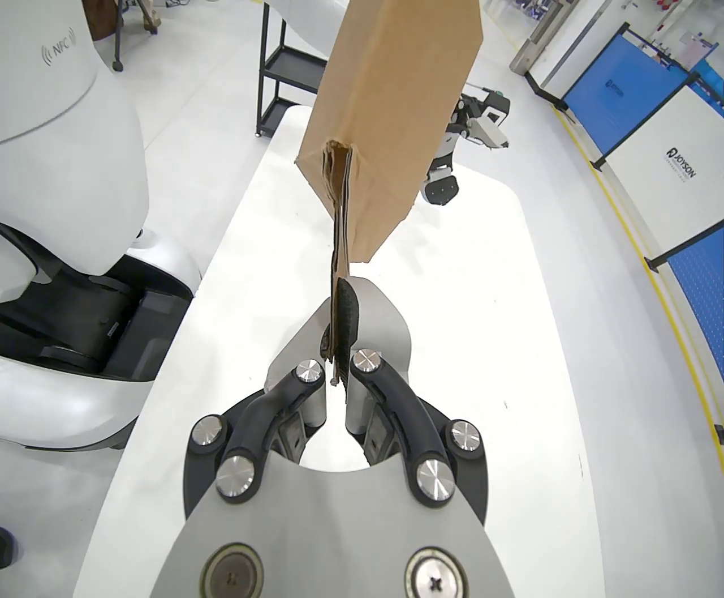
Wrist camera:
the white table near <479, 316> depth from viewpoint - 0.445m
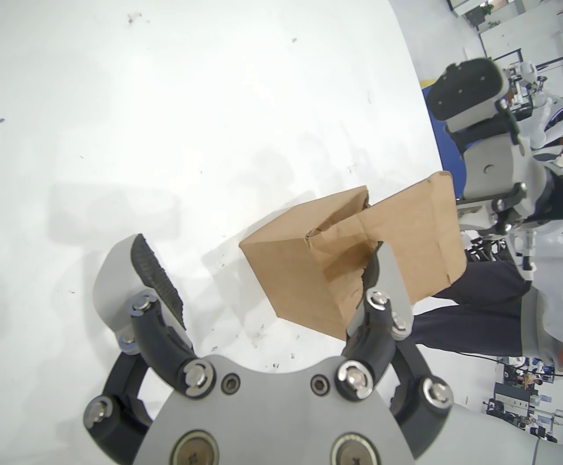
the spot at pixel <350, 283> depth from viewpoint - 0.124m
